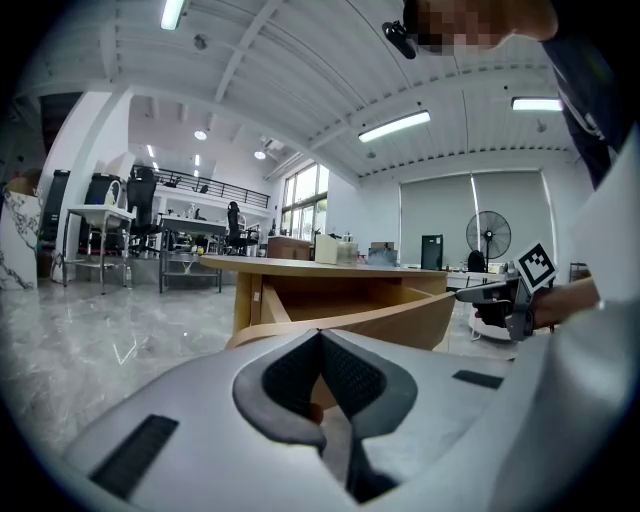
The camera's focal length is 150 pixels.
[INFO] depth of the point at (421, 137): 2.1 metres
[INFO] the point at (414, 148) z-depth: 2.5 metres
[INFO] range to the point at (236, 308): 0.3 metres
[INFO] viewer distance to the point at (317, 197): 5.8 metres
